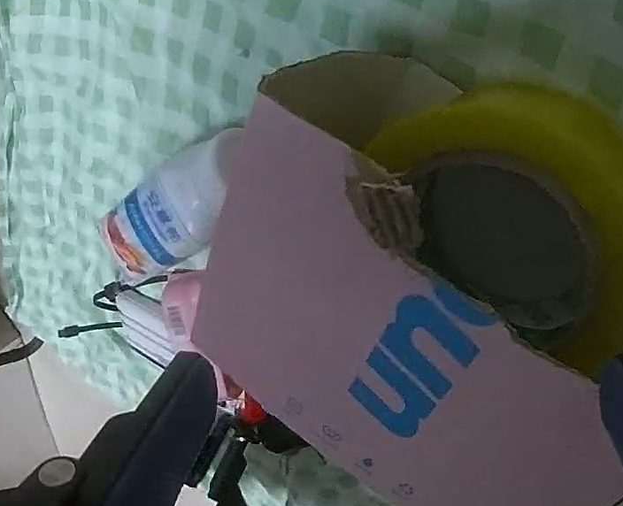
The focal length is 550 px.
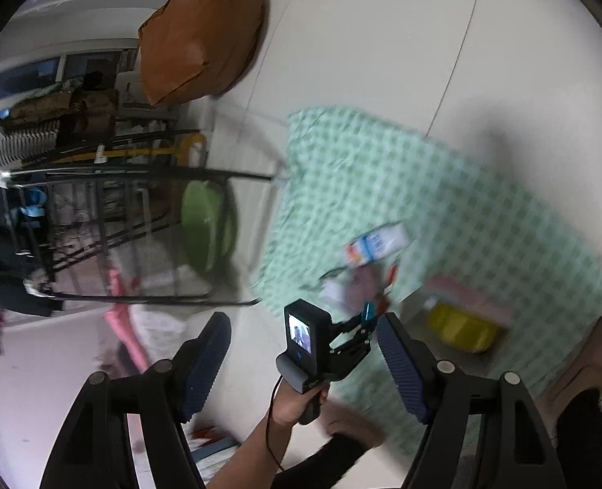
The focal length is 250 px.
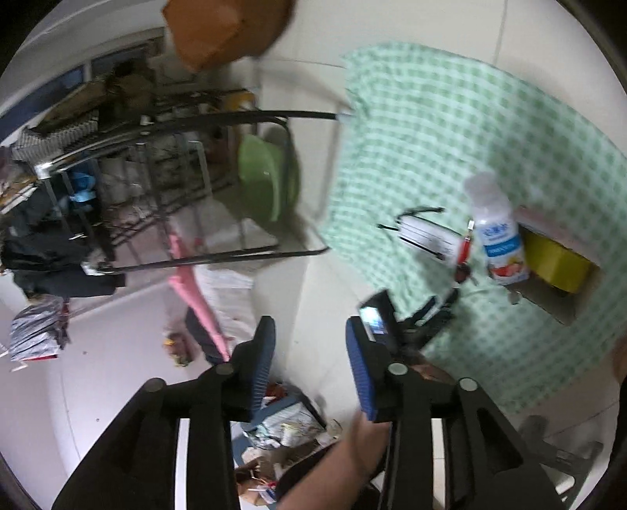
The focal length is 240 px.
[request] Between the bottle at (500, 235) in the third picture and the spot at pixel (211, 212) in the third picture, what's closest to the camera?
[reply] The bottle at (500, 235) in the third picture.
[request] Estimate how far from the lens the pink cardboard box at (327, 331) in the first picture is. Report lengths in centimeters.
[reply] 15.4 cm.
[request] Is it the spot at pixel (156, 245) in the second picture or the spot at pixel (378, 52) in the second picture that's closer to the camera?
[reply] The spot at pixel (378, 52) in the second picture.
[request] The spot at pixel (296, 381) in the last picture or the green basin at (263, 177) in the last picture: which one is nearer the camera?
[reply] The green basin at (263, 177) in the last picture.
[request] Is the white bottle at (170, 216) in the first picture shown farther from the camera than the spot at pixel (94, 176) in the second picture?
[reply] No.
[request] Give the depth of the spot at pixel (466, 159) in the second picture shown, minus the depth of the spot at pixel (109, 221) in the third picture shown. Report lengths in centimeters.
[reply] -41.2 cm.
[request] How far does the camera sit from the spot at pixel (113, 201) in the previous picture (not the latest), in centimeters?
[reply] 83.4 cm.
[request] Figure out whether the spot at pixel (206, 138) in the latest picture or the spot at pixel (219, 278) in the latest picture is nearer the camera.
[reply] The spot at pixel (219, 278) in the latest picture.
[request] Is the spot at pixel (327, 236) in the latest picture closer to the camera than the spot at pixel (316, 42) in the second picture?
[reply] No.
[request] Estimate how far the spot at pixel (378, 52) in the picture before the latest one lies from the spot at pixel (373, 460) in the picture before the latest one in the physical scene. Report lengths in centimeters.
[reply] 99.4 cm.
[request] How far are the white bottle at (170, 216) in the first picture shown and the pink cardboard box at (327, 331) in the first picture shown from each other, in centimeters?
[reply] 13.2 cm.
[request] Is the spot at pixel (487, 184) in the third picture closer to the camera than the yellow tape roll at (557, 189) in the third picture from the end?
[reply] No.
